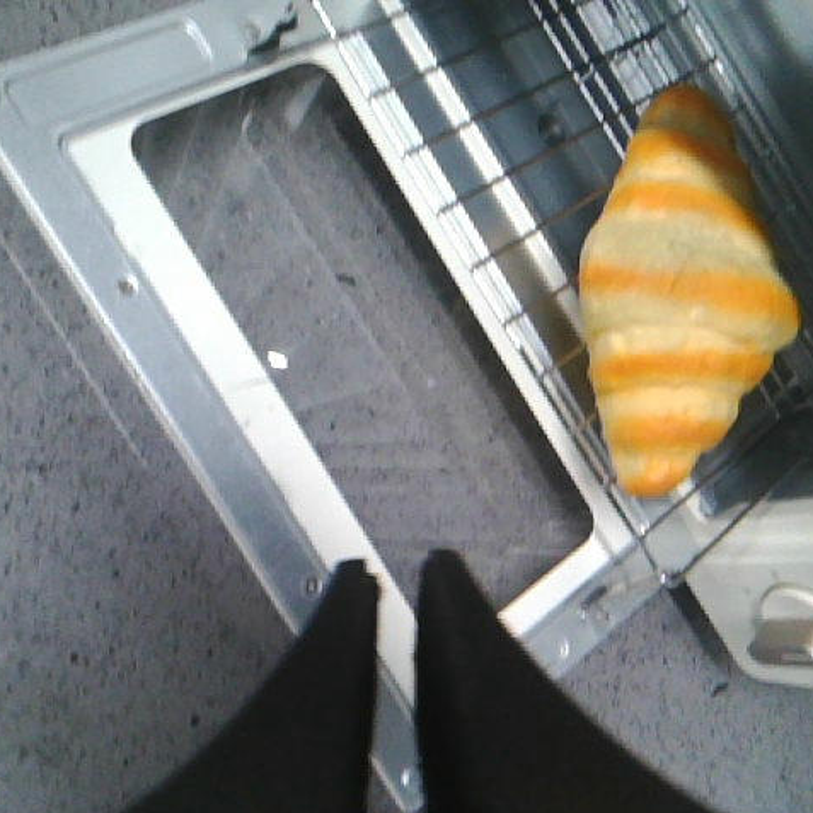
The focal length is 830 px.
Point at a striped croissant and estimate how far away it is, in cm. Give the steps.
Position in the image: (691, 311)
Opposite edges: (627, 150), (723, 437)
Span in pixels = √((723 − 627)² + (437 − 150)²) = 303 px
True span ≈ 10.7 cm
Depth = focal length × true span ÷ span in pixels = 830 × 10.7 ÷ 303 = 29.3 cm
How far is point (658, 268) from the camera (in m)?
0.276
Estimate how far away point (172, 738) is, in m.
0.286
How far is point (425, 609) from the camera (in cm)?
9.7
